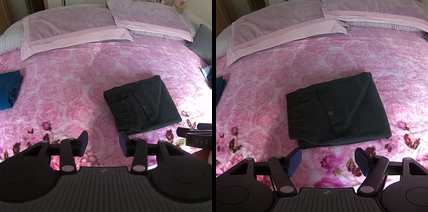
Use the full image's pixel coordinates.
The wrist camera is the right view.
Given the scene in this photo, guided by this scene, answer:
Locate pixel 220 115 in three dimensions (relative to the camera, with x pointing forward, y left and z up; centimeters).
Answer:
(49.5, 46.6, -3.2)

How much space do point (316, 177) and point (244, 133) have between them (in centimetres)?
30.2

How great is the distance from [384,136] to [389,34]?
68.7 centimetres

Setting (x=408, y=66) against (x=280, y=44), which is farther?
(x=280, y=44)

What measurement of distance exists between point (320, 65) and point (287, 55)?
0.682ft

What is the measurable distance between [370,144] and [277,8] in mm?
950

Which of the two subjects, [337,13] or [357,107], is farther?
[337,13]

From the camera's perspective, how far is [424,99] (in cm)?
43.5

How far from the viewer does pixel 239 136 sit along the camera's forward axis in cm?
42.9

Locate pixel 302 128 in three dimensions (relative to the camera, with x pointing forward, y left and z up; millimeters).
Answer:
(357, 51, -58)

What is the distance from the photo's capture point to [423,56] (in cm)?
58.3

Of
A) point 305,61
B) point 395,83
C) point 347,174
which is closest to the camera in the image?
point 347,174

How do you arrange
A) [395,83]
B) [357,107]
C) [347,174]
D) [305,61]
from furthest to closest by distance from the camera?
[305,61] → [395,83] → [357,107] → [347,174]

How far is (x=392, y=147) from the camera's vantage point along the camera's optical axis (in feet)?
1.158

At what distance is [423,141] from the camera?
1.123ft

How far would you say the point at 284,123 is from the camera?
443mm

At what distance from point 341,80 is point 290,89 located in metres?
0.204

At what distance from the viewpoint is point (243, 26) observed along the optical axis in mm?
648

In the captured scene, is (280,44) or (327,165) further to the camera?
(280,44)

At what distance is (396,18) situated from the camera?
0.618m

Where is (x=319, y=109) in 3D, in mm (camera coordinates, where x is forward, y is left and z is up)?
(388, 7, -10)

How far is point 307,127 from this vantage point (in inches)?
14.11

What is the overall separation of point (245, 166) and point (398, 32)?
0.999 metres
